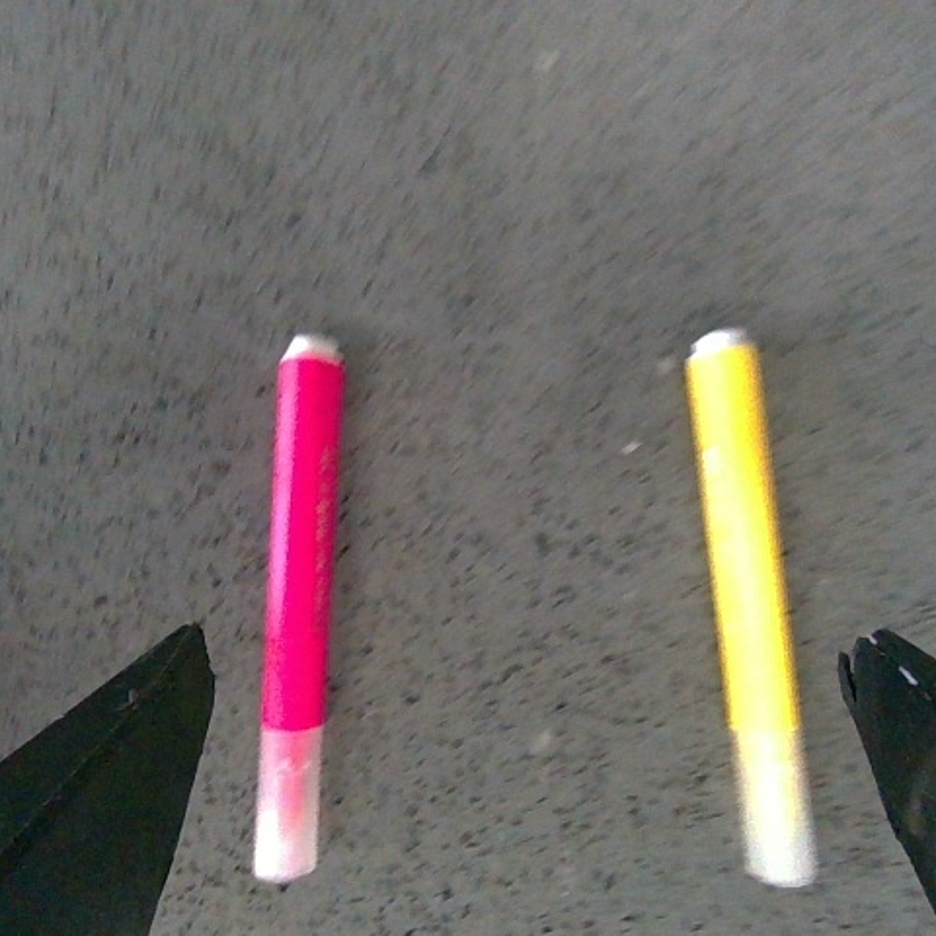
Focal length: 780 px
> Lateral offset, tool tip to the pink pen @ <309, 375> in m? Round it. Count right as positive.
-0.04
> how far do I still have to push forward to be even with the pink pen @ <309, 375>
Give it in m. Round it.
0.11
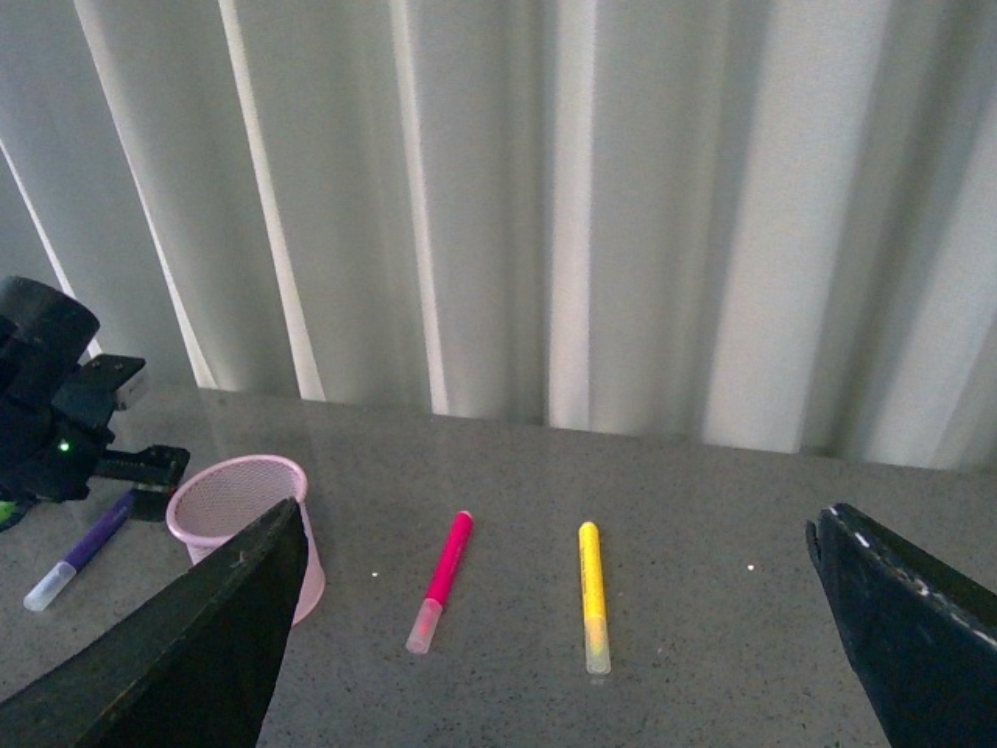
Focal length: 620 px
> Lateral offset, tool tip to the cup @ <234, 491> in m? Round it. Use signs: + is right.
-0.20
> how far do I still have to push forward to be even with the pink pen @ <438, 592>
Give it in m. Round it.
0.24
